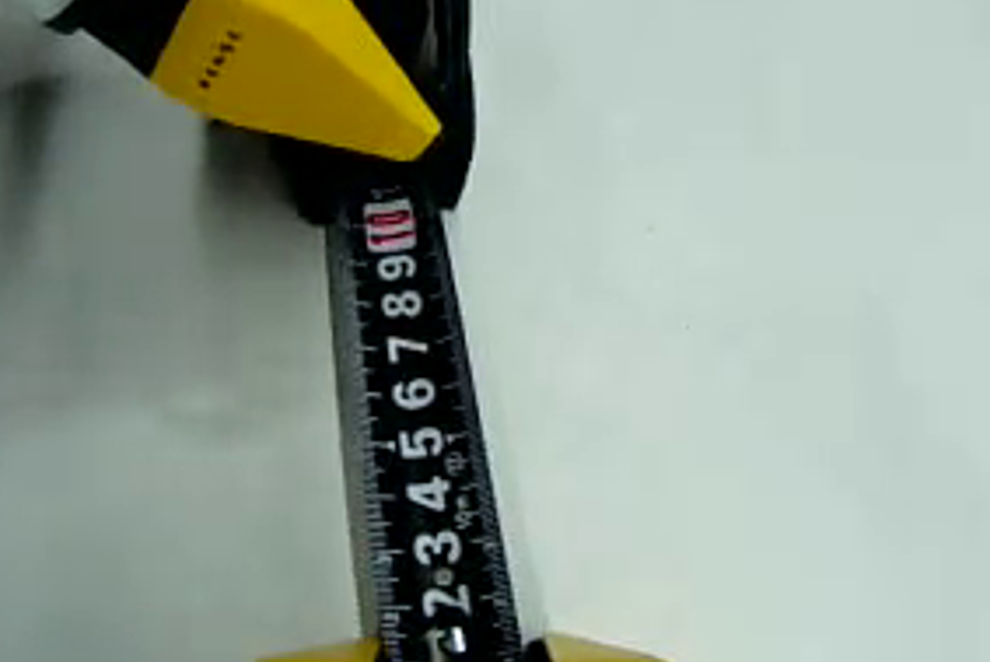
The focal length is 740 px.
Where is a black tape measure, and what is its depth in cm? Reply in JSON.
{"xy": [428, 527], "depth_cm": 12.3}
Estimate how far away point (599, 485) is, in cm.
13.9
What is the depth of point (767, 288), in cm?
16.1
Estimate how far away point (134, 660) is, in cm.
12.2
